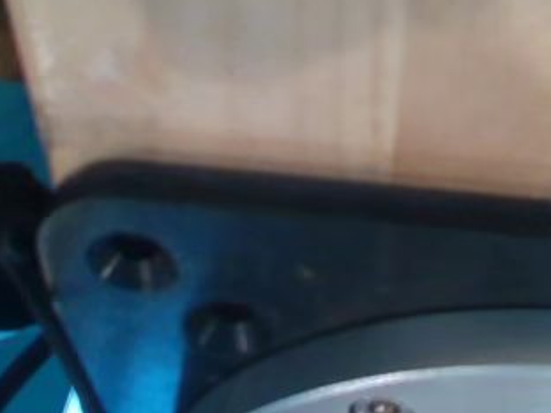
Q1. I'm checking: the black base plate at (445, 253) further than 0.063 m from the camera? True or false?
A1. true

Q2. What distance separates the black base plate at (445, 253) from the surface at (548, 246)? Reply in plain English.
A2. That's roughly 0.012 m.

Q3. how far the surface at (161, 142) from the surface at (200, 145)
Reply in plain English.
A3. I get 0.005 m.

